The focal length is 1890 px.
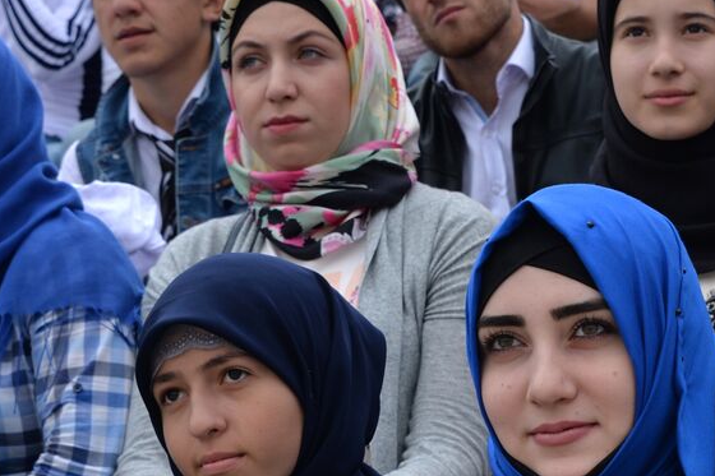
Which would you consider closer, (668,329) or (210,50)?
(668,329)

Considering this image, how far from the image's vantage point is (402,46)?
21.5ft

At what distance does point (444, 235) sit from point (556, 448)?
1.49 m

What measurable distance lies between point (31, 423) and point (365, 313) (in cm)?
83

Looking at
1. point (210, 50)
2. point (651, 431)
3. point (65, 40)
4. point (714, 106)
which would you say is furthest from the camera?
point (65, 40)

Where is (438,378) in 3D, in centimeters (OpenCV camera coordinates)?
(18, 31, 415)

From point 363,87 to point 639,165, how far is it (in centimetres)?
75

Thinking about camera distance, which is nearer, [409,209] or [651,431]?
[651,431]

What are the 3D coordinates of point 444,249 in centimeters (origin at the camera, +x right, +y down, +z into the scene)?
(20, 3, 434)

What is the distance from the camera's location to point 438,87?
576cm

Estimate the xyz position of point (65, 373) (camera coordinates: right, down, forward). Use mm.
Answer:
(-654, 307, 4333)

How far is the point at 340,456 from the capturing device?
3.41 meters

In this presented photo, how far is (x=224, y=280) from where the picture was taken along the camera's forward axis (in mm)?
3447

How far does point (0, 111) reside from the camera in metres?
4.87

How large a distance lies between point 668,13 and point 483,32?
4.68ft

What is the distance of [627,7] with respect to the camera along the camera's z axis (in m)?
4.31

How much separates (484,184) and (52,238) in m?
1.51

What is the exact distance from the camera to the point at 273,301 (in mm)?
3426

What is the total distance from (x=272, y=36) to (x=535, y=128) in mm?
1297

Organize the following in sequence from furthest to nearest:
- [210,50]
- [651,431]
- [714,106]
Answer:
[210,50], [714,106], [651,431]

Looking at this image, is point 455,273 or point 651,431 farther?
point 455,273

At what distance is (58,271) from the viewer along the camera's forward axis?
451cm

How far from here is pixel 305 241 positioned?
175 inches
